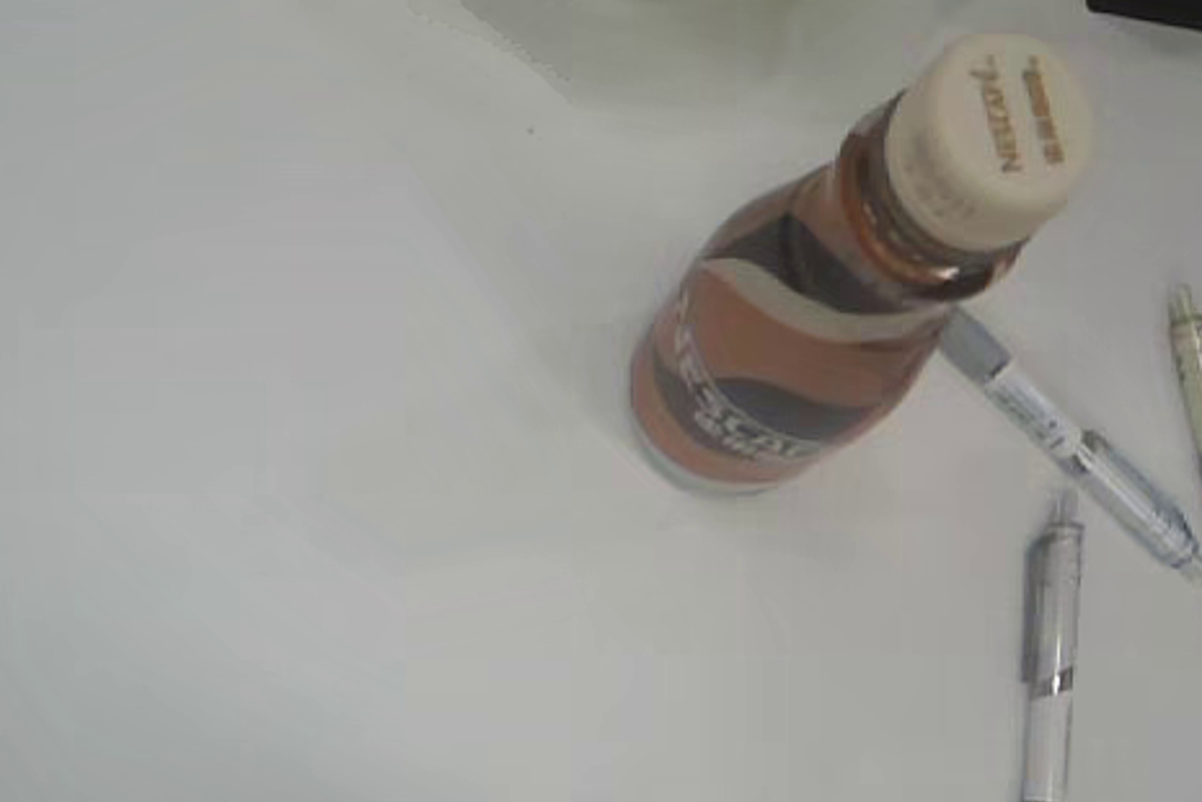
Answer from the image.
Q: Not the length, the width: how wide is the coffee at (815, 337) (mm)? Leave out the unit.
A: 47
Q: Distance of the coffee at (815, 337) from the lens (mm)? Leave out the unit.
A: 256
